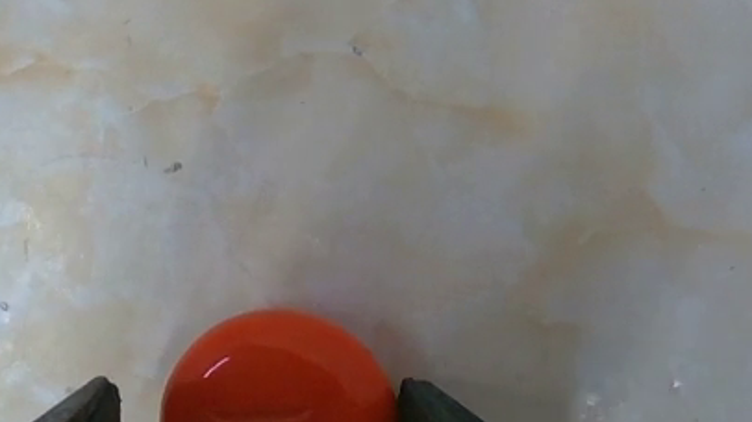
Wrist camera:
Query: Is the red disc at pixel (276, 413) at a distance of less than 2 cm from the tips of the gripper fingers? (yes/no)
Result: Yes
